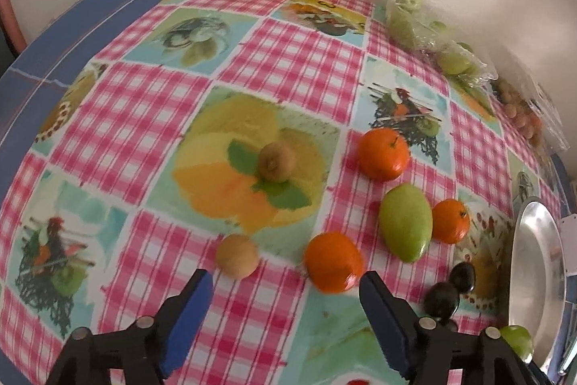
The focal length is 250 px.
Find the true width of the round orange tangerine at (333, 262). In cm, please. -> Approximately 3.2 centimetres.
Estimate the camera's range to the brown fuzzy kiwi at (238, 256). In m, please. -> Looks like 0.130 metres.
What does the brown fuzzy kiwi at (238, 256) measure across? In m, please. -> Roughly 0.025 metres.
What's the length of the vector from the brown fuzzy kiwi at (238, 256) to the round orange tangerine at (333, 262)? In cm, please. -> They're about 5.1 centimetres apart.
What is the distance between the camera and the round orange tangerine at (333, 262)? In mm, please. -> 127 millimetres or so.
